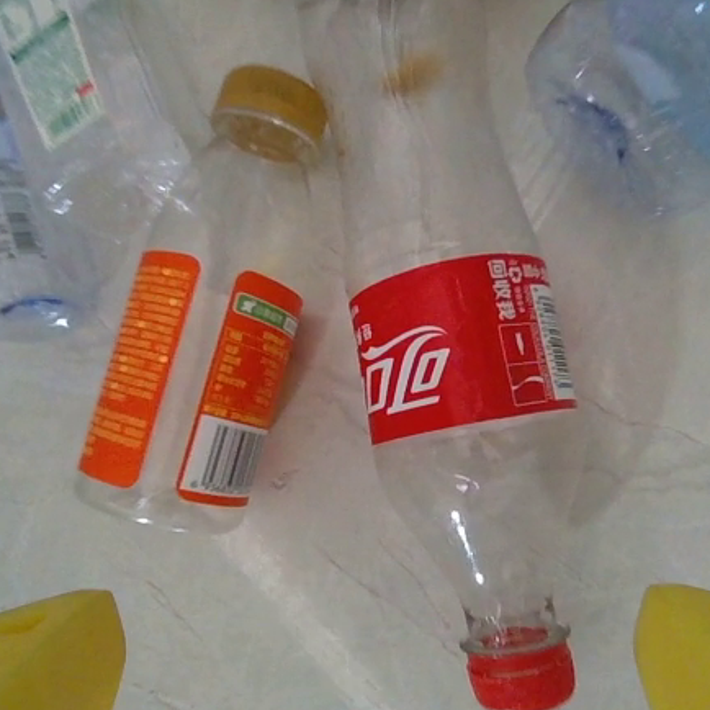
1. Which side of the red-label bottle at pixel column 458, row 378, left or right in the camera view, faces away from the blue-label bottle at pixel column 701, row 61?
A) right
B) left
B
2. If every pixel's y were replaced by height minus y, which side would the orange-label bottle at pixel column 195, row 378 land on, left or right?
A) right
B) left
B
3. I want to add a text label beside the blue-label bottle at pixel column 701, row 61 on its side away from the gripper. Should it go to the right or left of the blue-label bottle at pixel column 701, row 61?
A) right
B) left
A
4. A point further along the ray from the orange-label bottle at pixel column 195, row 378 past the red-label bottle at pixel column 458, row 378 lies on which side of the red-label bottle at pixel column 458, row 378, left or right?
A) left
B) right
B
